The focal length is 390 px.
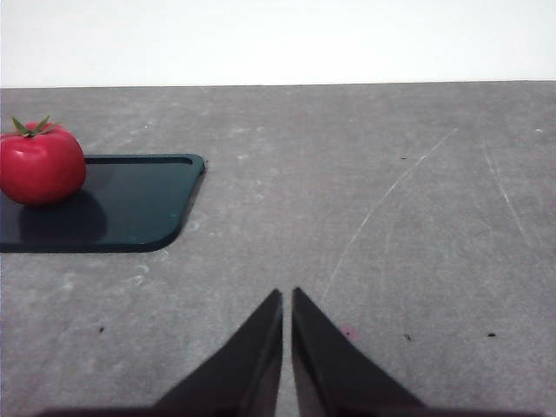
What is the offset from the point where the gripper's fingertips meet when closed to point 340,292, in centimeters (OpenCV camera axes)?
(3.8, 3.1, 15.4)

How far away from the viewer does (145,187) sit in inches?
15.50

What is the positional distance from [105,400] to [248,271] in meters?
0.12

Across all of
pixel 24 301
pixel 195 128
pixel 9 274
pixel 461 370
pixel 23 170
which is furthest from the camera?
pixel 195 128

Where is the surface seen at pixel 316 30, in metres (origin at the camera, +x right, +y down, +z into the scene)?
(0.051, -0.286, 0.636)

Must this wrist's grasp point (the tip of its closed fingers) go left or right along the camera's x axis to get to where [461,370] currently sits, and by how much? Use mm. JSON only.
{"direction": "right", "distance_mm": 100}

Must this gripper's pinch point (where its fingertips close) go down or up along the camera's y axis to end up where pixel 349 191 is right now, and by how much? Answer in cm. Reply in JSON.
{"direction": "up", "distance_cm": 4.5}

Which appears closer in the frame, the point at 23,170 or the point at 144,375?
the point at 144,375

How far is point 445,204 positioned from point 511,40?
0.44 meters

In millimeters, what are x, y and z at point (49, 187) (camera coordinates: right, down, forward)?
(-205, -18, 344)

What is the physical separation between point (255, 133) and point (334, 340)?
443 millimetres

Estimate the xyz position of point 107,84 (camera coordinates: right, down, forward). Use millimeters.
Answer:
(-310, -215, 689)

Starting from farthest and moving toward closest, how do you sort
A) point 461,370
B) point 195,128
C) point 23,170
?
point 195,128
point 23,170
point 461,370

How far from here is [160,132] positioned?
1.690 ft

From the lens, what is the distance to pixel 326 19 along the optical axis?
626 mm

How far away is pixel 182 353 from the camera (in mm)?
239

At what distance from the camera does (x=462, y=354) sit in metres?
0.23

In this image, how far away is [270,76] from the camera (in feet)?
2.22

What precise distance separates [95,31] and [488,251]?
2.161 feet

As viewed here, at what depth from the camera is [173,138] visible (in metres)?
0.50

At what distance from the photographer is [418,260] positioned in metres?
0.30

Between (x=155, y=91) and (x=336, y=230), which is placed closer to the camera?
(x=336, y=230)

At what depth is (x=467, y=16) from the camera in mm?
620

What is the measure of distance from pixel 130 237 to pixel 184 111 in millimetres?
304

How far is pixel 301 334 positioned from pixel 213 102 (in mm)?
560

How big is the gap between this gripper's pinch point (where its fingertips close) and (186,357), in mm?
142

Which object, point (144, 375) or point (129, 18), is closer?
point (144, 375)
